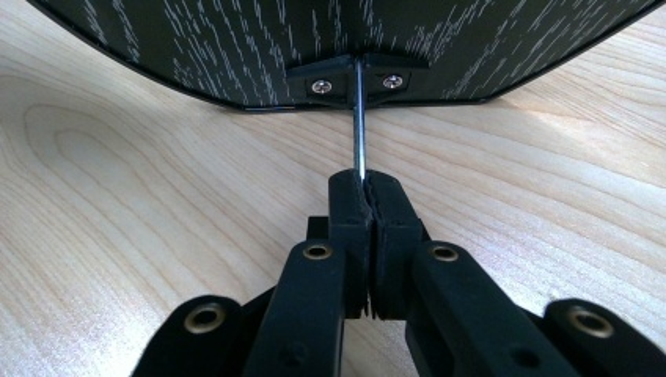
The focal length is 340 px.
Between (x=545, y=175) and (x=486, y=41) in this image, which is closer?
(x=486, y=41)

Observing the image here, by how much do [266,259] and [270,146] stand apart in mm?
44

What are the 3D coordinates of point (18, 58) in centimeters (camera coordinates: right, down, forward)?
(-14.2, -5.9, 15.4)

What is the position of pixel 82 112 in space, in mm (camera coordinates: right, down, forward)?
(-102, -31, 138)

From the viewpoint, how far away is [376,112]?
0.14 meters

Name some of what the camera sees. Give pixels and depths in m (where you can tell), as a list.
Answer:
- thin metal rod [358,124]
- panel [236,47]: 0.100 m

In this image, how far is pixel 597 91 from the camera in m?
0.14

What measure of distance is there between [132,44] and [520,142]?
0.428ft

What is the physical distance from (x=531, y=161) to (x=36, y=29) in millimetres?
230

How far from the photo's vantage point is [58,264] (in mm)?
106

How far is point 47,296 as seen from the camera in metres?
0.10

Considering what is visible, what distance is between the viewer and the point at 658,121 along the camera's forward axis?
13.5cm

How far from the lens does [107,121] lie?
0.14 metres

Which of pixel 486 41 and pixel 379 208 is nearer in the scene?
pixel 379 208

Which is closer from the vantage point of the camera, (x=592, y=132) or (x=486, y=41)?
(x=486, y=41)

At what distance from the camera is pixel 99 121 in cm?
13.5

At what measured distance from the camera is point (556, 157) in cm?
12.7

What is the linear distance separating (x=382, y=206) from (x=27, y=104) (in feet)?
0.51
